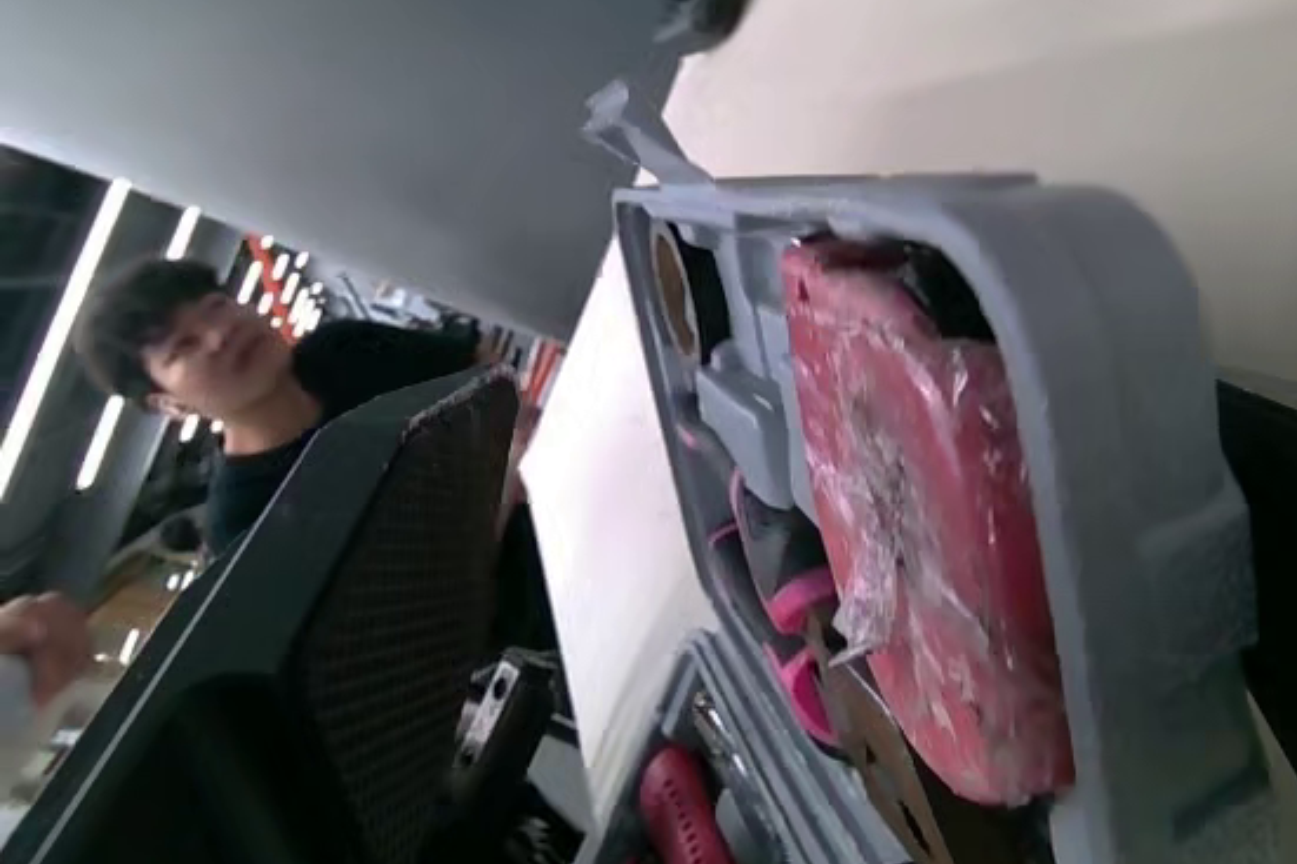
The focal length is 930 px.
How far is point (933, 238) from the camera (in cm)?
6.9
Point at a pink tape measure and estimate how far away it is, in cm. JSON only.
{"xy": [930, 481], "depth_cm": 7.3}
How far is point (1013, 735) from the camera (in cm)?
6.9
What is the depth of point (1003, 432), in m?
0.067
